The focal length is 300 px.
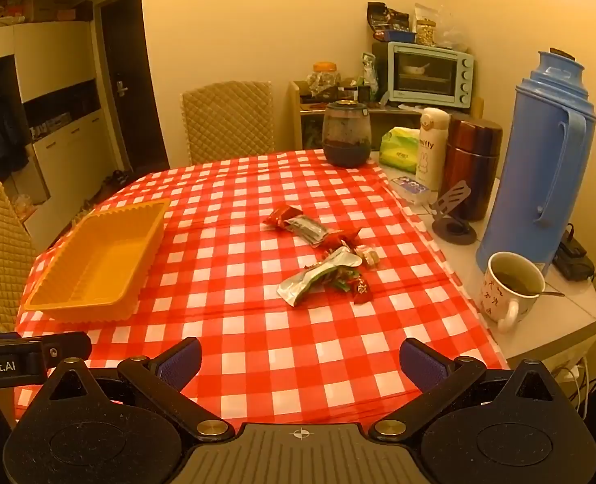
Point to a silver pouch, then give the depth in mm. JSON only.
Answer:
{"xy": [318, 275], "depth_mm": 387}

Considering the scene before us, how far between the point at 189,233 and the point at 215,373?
1.020ft

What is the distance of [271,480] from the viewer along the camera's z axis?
0.040 meters

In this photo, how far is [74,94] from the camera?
6.983ft

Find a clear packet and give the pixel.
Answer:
(306,228)

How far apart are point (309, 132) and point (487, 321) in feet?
3.915

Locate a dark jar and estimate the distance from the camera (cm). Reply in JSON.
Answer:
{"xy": [346, 137], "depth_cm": 71.2}

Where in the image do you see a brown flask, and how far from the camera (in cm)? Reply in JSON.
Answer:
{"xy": [472, 169], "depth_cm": 48.8}

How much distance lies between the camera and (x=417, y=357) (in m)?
0.107

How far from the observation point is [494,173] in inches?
19.03

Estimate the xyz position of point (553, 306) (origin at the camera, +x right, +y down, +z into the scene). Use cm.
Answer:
(39.9, 9.0, 34.0)

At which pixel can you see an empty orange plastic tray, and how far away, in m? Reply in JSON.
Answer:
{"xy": [42, 299], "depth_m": 0.357}

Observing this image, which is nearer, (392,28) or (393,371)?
(393,371)

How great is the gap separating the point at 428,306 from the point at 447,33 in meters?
1.428

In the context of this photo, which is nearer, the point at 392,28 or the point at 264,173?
the point at 264,173

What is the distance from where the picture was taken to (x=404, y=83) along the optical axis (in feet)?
3.971

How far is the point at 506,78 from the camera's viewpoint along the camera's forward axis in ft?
3.036

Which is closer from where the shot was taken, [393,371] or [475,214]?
[393,371]

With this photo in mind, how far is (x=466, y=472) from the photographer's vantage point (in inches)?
1.41

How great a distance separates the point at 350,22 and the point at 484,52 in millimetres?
690

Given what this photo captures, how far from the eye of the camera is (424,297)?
0.384 metres

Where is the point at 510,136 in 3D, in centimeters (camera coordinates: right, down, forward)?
(29.7, -15.7, 33.3)

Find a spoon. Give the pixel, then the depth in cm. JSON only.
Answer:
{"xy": [553, 293], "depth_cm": 34.8}
